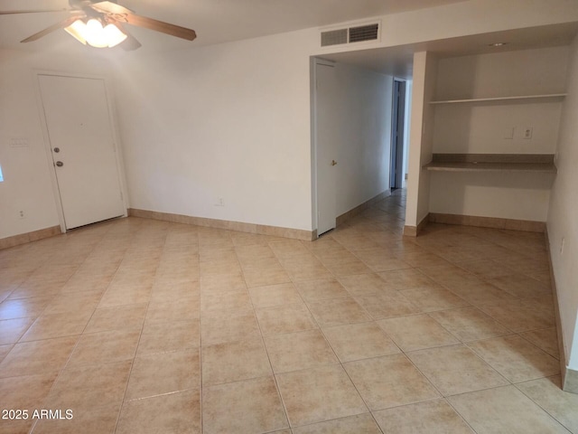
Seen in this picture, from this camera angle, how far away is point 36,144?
475 centimetres

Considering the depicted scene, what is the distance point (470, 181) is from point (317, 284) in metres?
2.84

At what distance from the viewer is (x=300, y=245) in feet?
14.2

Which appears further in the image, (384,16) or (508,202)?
(508,202)

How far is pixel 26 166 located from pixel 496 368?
552 centimetres

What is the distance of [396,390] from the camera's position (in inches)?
76.9

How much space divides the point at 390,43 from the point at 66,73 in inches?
171

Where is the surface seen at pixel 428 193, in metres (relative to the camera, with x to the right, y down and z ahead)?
(1.93, -0.32, 4.96)

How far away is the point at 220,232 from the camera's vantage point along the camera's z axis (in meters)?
4.97

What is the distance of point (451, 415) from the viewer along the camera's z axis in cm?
177

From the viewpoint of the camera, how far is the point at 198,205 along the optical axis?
5273mm

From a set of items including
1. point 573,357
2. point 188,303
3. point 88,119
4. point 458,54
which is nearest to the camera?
point 573,357

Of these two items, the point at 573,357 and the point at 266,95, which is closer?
the point at 573,357

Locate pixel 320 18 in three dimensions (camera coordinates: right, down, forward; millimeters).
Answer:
(304, -1934, 3498)

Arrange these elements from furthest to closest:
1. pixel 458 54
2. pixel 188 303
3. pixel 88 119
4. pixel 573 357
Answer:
pixel 88 119 > pixel 458 54 > pixel 188 303 > pixel 573 357

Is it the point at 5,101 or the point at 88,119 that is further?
the point at 88,119

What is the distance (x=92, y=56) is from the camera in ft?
16.2

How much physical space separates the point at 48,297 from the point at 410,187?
3919mm

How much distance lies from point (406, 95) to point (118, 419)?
8002mm

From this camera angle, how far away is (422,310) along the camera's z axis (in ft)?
9.04

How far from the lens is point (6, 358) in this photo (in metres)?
2.35

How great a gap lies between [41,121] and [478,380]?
5.61 meters

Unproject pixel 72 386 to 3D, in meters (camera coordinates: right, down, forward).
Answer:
(-1.25, 0.98, 2.07)
